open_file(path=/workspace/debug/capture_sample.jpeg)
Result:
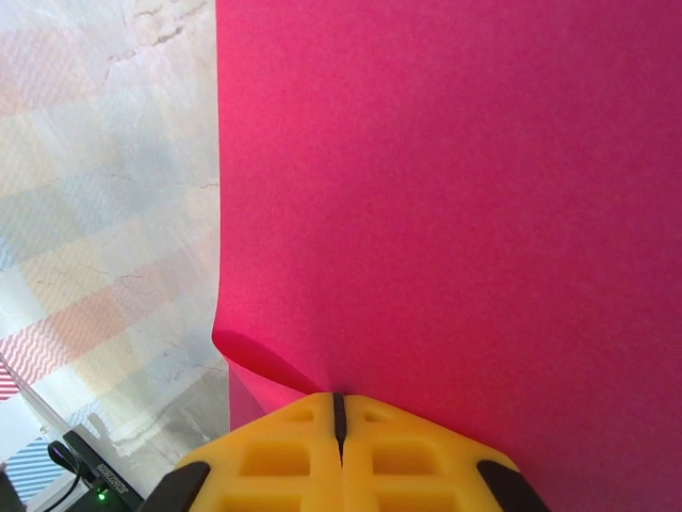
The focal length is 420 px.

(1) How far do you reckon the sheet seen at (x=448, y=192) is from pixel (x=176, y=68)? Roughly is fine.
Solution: Around 0.05 m, point to point.
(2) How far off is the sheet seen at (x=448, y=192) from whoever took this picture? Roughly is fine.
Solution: It's roughly 0.05 m from the lens.
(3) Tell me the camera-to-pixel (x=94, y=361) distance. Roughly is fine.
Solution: Approximately 0.22 m.
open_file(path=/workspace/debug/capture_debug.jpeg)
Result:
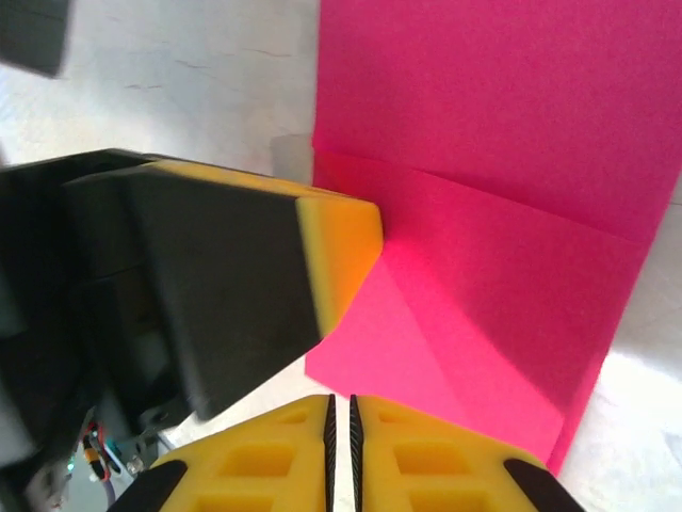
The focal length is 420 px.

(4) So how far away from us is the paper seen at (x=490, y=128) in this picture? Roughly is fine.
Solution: Its depth is about 0.10 m.
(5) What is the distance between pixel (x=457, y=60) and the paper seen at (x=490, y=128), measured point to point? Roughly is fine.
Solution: Around 0.02 m, point to point.
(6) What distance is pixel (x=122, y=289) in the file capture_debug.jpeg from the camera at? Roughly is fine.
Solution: It's roughly 0.09 m from the lens.
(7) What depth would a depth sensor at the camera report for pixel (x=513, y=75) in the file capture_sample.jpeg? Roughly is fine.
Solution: Depth: 0.04 m.
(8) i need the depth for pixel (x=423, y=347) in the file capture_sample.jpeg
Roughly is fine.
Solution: The camera is 0.07 m from pixel (x=423, y=347) in the file capture_sample.jpeg.
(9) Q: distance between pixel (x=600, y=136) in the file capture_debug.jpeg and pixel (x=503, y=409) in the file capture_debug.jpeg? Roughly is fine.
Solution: Roughly 0.08 m in a straight line.
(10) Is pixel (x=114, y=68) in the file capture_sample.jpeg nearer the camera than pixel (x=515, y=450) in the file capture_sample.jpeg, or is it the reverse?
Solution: Pixel (x=515, y=450) in the file capture_sample.jpeg is in front.
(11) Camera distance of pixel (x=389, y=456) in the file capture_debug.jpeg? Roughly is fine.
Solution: 0.06 m.
